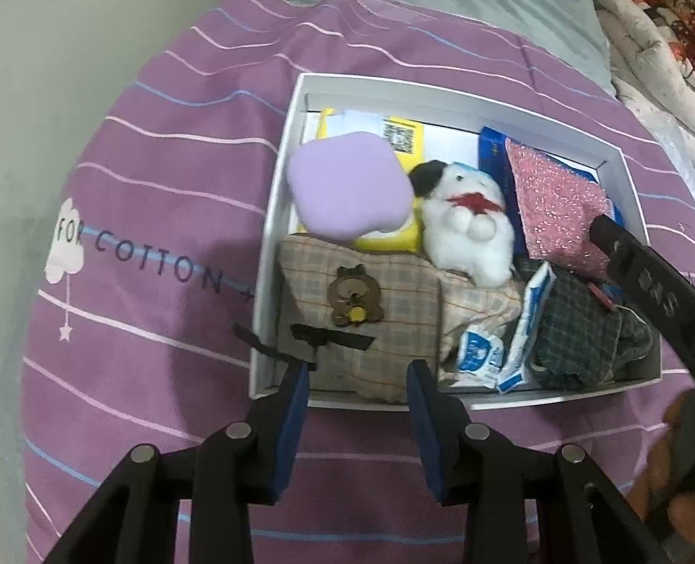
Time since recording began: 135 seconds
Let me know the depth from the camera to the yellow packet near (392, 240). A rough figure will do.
The yellow packet near (392, 240) sits about 17cm away.
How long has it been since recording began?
It has been 135 seconds since recording began.
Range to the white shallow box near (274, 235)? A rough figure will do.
Close to 16cm.
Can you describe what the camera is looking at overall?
A shallow white box holding soft toys, fabric pouches and small packets sits on striped bedding. Dark gripper fingers reach in from the bottom of the view, and another dark tool held by a hand comes in from the right.
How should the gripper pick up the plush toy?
Gently, around its soft body
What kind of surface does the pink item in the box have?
Sparkly, like glitter
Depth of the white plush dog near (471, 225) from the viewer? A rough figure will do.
It's about 14cm away.
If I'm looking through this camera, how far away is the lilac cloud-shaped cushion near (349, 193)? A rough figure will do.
It's roughly 16cm from the lens.
